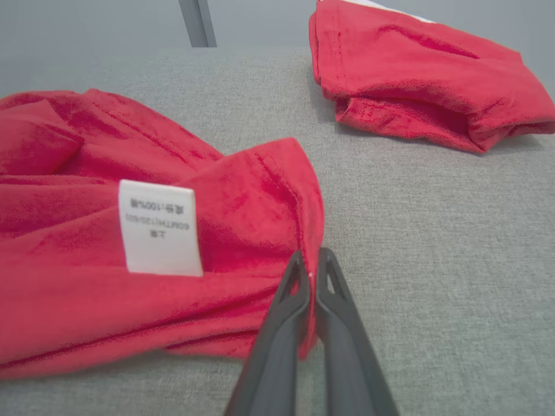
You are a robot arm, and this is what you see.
viewer distance to point (x=494, y=196): 15 centimetres
d(point (x=484, y=90), point (x=32, y=363)): 25 centimetres
depth to point (x=487, y=370): 10 centimetres
point (x=32, y=363) or point (x=345, y=81) nearer camera: Point (x=32, y=363)
camera-to-point (x=470, y=126) distance: 17 centimetres
estimated depth of point (x=302, y=119): 21 centimetres
real distance point (x=302, y=119) to point (x=487, y=370): 18 centimetres
